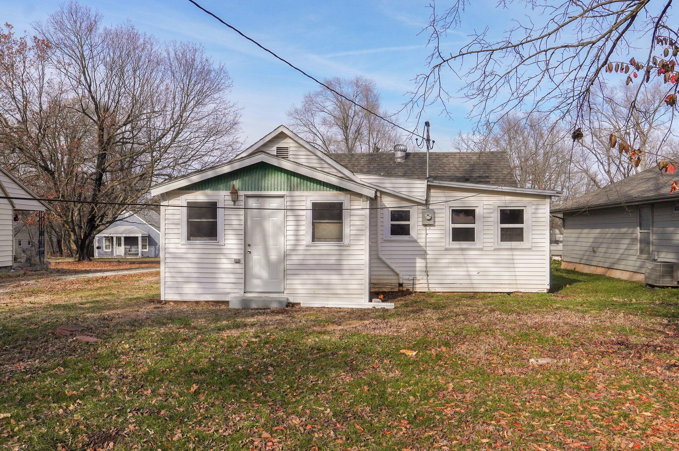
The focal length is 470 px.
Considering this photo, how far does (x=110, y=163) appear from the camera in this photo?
919 inches

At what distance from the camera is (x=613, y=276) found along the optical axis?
16078 millimetres

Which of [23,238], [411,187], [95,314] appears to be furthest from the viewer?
[23,238]

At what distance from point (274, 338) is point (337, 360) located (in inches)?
58.9

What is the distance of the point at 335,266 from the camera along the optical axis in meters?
10.6

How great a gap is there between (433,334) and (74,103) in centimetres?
2361

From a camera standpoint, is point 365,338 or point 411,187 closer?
point 365,338

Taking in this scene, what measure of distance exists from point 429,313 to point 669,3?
21.2 feet

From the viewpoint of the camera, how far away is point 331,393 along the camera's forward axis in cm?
523

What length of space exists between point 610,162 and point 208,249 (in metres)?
27.2

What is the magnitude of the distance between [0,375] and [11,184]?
12.6 m

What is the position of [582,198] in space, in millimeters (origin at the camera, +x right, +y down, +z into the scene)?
(10237, -1134, 19984)

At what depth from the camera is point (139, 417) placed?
455 cm

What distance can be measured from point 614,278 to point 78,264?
22.9 m

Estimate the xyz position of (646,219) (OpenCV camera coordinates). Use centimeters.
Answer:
(935, -18, 1445)

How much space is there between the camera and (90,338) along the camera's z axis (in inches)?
279

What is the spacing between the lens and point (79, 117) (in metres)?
24.9

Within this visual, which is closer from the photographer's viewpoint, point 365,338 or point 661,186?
point 365,338

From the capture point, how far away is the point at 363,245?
10555mm

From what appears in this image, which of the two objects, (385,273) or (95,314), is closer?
(95,314)

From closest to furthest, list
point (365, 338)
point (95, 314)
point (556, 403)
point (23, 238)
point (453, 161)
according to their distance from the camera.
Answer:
point (556, 403) → point (365, 338) → point (95, 314) → point (453, 161) → point (23, 238)

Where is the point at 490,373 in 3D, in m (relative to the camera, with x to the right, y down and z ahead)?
(1.86, 1.83, 5.85)

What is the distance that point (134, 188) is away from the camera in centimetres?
2445
